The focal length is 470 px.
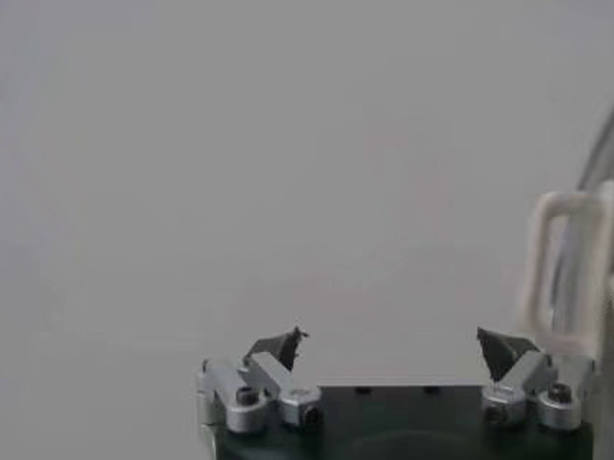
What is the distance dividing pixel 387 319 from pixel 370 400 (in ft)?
1.413

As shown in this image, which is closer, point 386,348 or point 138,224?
point 386,348

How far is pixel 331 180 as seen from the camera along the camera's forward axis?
615 mm

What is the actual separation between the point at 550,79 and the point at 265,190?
399 mm

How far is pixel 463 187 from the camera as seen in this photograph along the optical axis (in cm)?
58.3

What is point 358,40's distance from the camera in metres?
0.633

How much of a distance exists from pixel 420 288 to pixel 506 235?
12.7 centimetres

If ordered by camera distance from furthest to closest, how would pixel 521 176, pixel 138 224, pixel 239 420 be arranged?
pixel 138 224 → pixel 521 176 → pixel 239 420

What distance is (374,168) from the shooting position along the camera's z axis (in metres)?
0.607

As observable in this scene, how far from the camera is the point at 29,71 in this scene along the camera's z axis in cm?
68.2

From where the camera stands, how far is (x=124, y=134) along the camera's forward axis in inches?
26.15

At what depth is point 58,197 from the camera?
2.186 ft

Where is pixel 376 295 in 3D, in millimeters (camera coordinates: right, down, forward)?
(88, 82, 588)

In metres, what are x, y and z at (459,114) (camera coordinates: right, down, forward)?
(0.199, -0.151, 0.597)

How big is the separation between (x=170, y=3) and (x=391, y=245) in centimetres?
45.1

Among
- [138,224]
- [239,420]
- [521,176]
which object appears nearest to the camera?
[239,420]

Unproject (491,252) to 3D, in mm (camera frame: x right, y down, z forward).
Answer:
(230, 28, 567)

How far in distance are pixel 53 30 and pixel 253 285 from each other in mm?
443

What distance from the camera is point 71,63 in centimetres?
67.9

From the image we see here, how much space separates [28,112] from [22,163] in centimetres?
6.8

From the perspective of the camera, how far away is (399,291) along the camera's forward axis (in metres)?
0.583

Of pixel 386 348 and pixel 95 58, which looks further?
pixel 95 58

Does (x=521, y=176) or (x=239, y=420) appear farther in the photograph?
(x=521, y=176)
